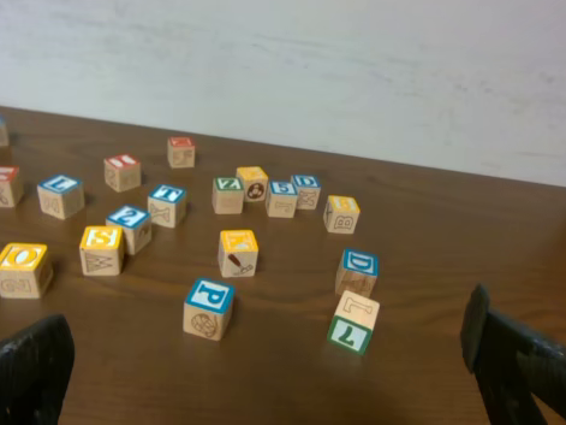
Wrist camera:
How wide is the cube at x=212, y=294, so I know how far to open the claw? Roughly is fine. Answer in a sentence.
It measures about 3 cm.
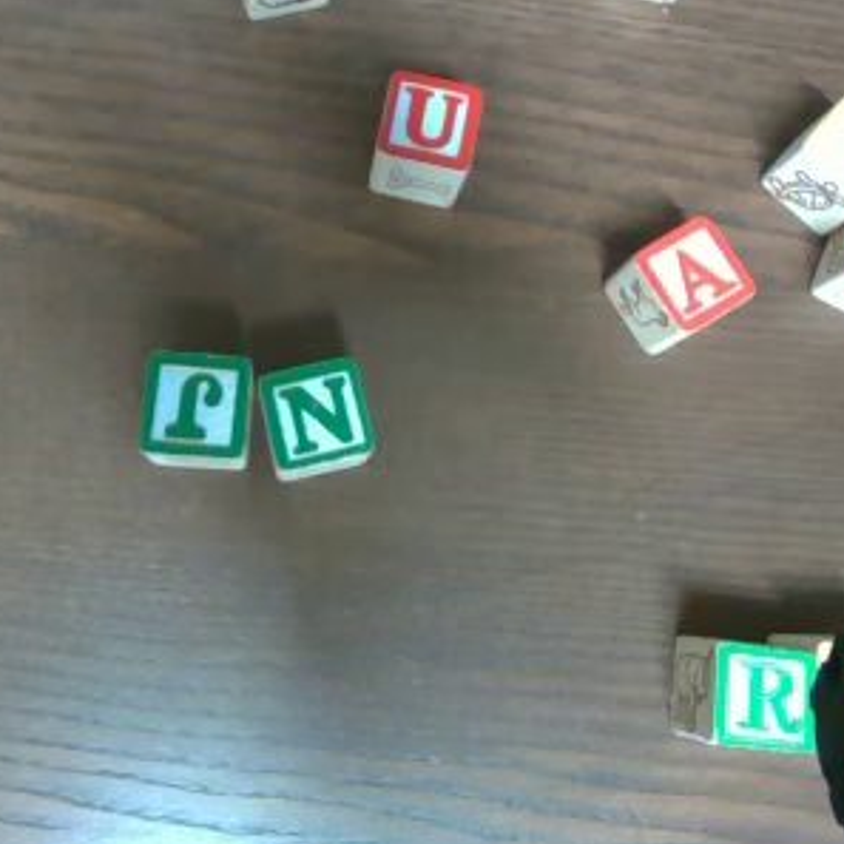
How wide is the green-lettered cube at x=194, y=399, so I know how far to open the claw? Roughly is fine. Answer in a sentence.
It measures about 3 cm.
